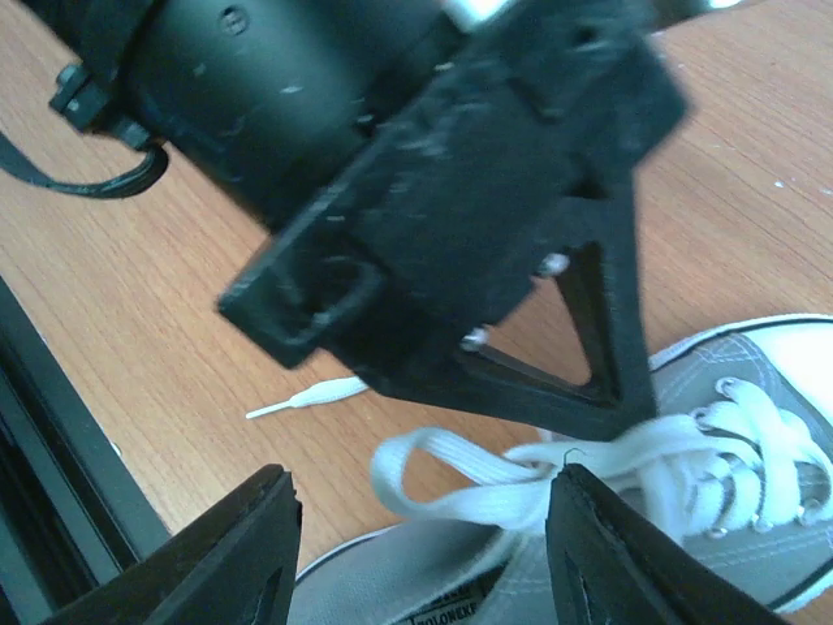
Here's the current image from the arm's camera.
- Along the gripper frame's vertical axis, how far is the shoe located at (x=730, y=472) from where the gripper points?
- 3.3 centimeters down
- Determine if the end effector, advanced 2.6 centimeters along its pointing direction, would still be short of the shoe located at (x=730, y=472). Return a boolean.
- True
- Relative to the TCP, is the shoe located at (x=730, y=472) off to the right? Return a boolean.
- True
